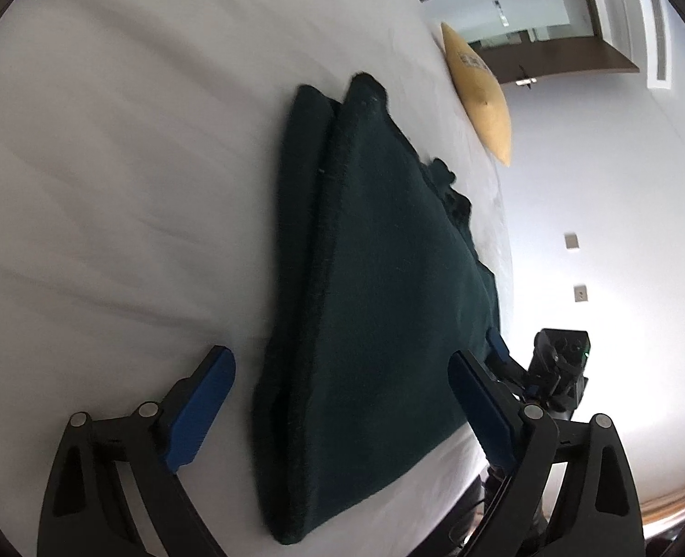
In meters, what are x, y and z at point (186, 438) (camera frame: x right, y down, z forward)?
(-0.047, 0.048, 0.067)

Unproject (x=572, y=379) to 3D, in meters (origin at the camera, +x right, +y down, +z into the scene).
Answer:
(0.296, 0.129, 0.264)

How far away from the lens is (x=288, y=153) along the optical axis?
0.141 metres

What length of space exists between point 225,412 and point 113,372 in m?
0.052

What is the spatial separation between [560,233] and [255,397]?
226.3 centimetres

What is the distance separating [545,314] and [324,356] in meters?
2.041

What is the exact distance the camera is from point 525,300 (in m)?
1.707

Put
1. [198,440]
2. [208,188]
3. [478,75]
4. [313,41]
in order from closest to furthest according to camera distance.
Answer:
[198,440] → [208,188] → [313,41] → [478,75]

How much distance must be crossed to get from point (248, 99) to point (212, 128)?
3.2 cm

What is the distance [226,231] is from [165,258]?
31 millimetres

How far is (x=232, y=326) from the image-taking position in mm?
114

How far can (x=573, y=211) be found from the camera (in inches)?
62.90

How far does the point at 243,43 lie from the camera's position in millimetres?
119

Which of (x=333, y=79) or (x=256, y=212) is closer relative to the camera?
(x=256, y=212)

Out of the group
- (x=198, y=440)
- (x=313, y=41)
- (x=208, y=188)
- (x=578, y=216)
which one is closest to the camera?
(x=198, y=440)

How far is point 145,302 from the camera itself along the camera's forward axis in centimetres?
8.5

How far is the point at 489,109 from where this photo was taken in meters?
0.569

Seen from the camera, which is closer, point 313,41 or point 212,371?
point 212,371

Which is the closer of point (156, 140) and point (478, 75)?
point (156, 140)

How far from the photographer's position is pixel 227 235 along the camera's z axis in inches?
4.55

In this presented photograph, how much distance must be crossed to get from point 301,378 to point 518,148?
2610mm

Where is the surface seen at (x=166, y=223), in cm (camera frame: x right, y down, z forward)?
(-6.6, -2.1, 9.3)

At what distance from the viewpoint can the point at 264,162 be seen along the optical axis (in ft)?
0.438
